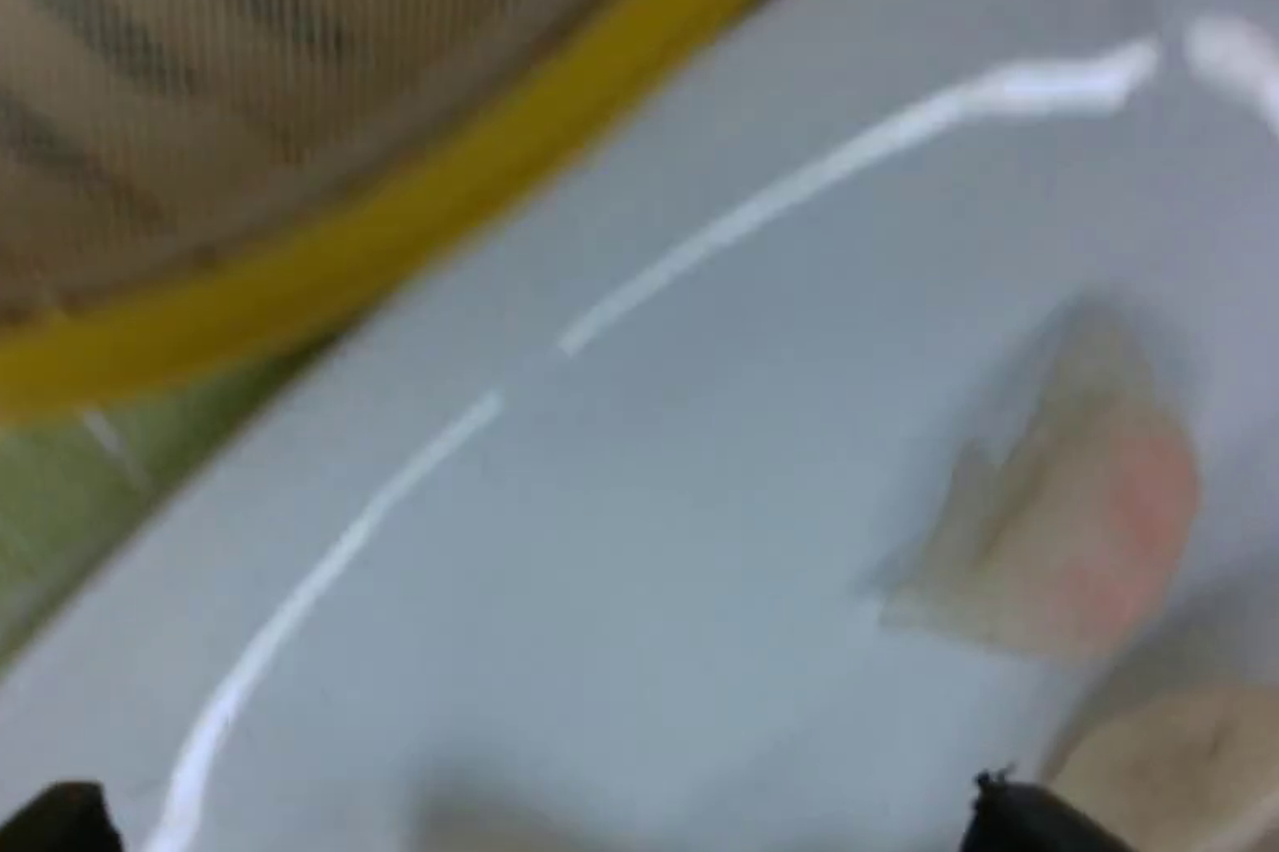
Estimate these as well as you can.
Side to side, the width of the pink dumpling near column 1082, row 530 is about 3 centimetres.
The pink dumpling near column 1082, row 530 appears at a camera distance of 20 centimetres.
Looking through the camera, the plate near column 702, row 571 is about 19 centimetres away.
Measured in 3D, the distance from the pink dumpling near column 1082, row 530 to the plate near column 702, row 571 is 5 centimetres.
